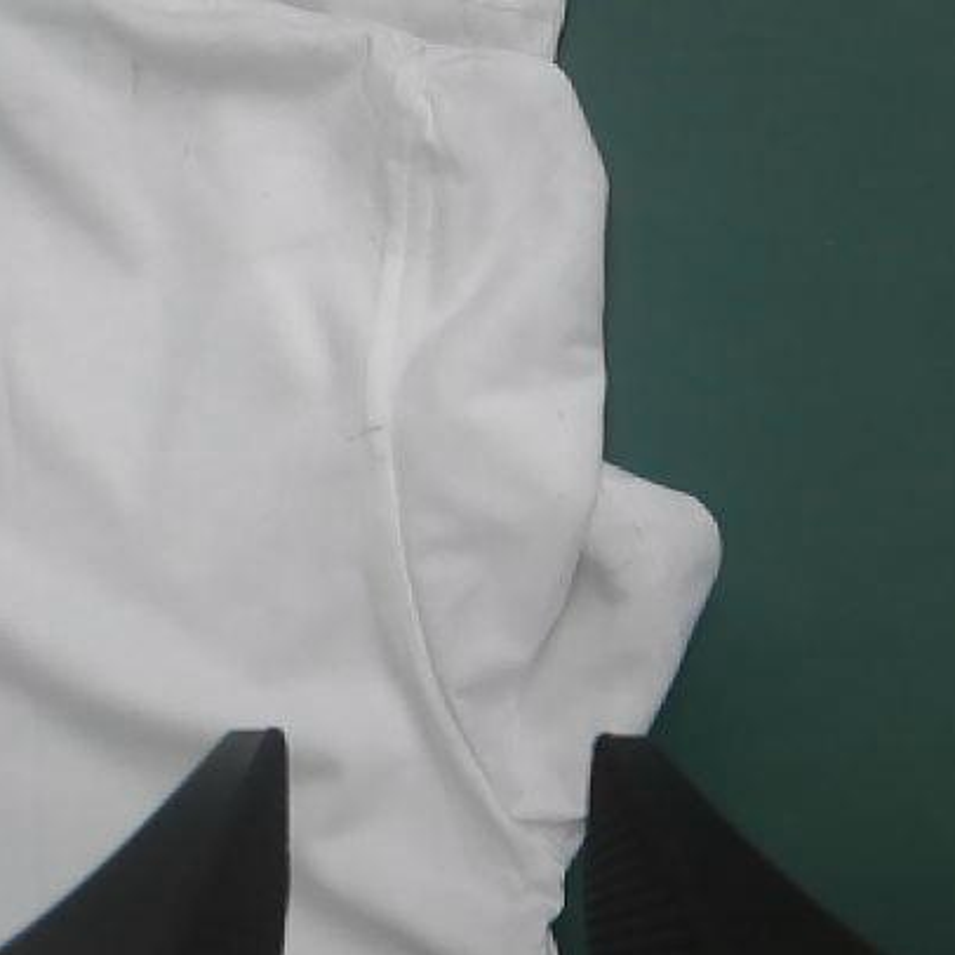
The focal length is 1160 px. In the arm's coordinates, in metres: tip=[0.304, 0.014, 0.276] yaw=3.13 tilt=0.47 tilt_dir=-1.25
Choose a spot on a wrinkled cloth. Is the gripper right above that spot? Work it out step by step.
Wrinkled cloth: pixel (139, 346)
Going straight down, the gripper lands at: (541, 685)
Offset right in the picture ≈ -0.116 m
Offset up in the picture ≈ 0.094 m
Picture right, in the arm's axes = (cos(yaw), sin(yaw)) = (cos(3.13), sin(3.13)) = (-1.000, 0.012)
Picture up, in the arm's axes = (-sin(yaw), cos(yaw)) = (-0.012, -1.000)
Move = offset right × picture right + offset up × picture up = -0.116 × (-1.000, 0.012) + 0.094 × (-0.012, -1.000) = (0.115, -0.095) m
Goal = tip + move = (0.304, 0.014) + (0.115, -0.095) = (0.419, -0.081) m
Distance to move = √(0.115² + (-0.095)²) = 0.149 m
Lined up (within 0.02 m)? 0.149 ≥ 0.02, so no
